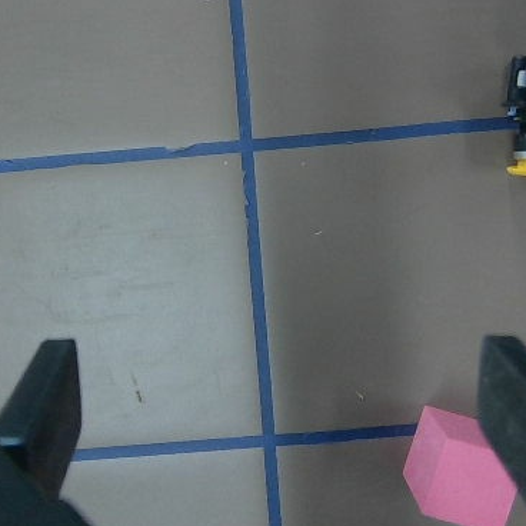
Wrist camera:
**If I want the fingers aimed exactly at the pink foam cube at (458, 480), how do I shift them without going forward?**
Right 0.145 m and down 0.231 m

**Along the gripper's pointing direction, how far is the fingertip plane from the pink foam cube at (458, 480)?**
0.279 m

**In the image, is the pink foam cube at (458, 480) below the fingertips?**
Yes

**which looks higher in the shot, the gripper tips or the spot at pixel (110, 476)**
The gripper tips

